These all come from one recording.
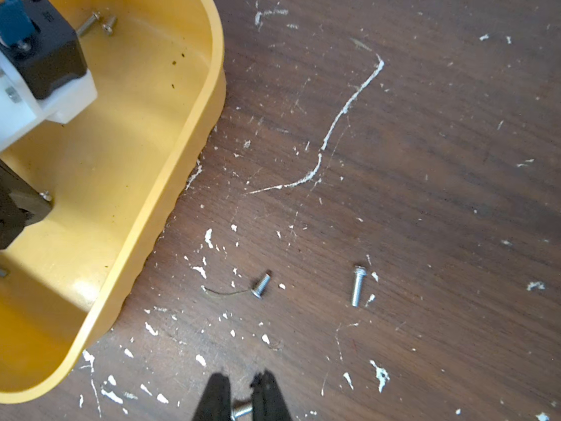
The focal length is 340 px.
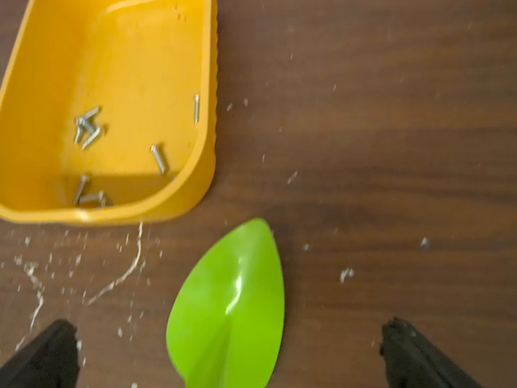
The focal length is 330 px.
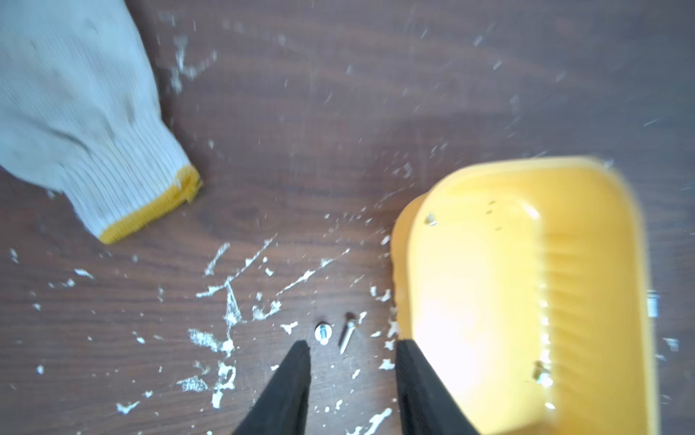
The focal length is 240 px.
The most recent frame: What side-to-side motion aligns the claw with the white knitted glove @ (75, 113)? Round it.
left: 17 centimetres
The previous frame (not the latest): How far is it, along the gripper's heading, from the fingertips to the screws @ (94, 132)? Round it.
approximately 21 centimetres
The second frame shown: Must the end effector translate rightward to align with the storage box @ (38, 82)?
no
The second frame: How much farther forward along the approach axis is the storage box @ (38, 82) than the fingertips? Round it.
approximately 21 centimetres
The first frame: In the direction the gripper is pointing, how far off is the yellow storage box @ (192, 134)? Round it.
approximately 12 centimetres
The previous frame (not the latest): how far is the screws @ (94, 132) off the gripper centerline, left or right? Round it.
left: 12 centimetres
